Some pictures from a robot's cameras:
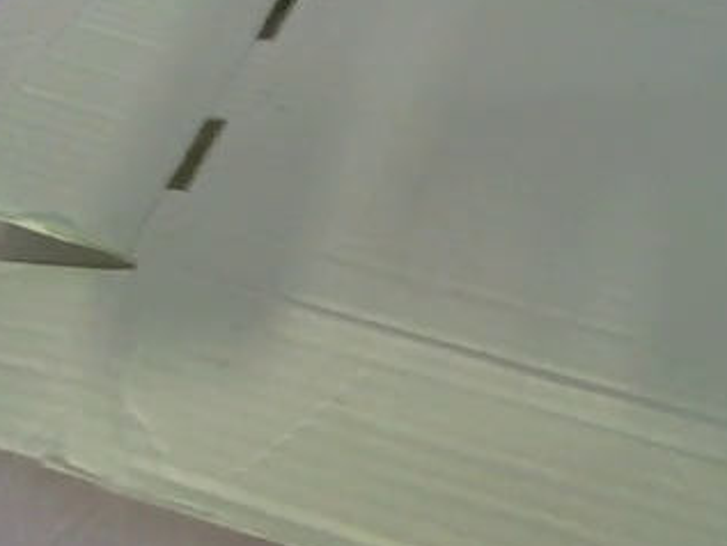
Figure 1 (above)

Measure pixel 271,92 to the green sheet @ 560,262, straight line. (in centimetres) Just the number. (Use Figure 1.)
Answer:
7.0
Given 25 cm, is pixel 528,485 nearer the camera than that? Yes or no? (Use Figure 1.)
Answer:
yes
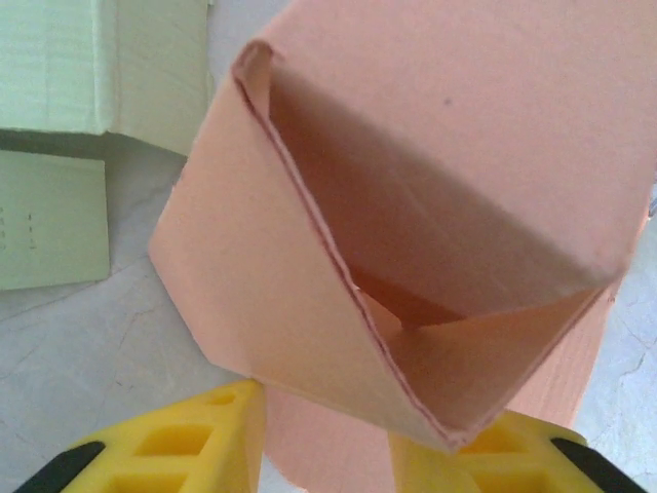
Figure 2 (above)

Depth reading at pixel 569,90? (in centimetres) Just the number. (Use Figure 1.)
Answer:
18.9
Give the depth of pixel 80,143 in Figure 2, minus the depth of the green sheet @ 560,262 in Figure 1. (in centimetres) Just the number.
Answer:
-4.2
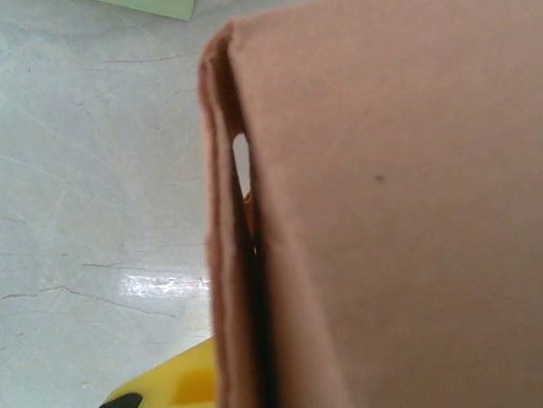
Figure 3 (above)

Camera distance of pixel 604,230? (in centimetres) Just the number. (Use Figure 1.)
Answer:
16.7
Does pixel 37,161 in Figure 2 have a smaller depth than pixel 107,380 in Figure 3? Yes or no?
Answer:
yes
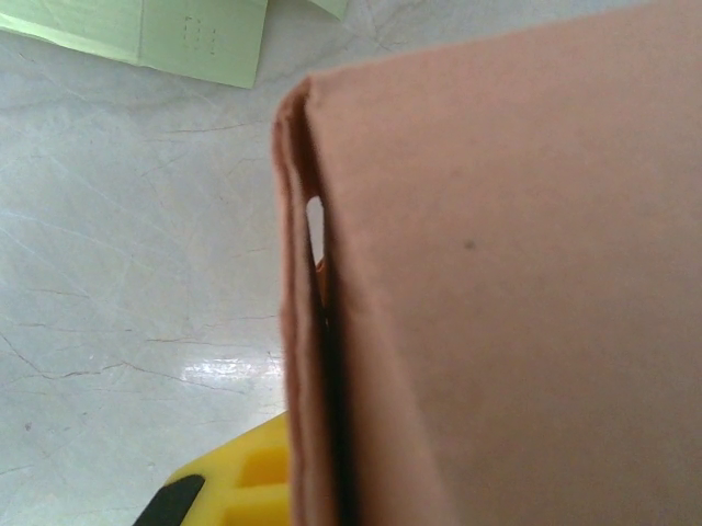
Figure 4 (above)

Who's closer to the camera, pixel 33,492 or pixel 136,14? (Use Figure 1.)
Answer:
pixel 33,492
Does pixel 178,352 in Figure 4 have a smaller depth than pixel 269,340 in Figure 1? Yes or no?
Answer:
no
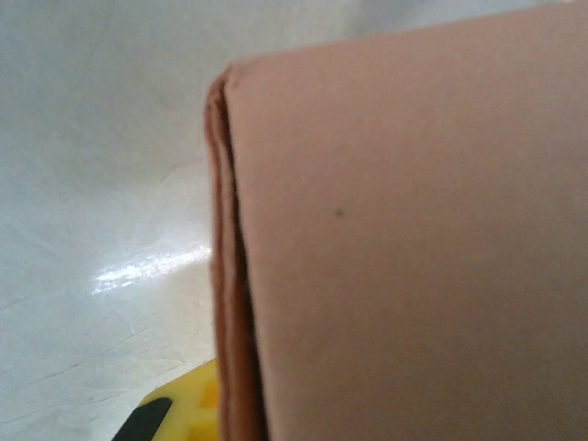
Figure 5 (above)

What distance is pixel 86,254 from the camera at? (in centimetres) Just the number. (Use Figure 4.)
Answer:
18.9
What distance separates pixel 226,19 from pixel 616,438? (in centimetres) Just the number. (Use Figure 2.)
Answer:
26.6
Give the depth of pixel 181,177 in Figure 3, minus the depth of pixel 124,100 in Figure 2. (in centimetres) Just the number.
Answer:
8.8
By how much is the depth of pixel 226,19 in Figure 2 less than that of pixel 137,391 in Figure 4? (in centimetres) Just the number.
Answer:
6.2
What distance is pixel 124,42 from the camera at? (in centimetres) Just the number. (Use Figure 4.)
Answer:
15.5
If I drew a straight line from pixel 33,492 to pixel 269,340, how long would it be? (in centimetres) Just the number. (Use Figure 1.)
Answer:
5.2
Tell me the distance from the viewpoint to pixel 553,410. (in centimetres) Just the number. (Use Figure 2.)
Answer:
18.8
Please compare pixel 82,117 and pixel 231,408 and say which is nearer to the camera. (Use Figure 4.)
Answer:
pixel 82,117
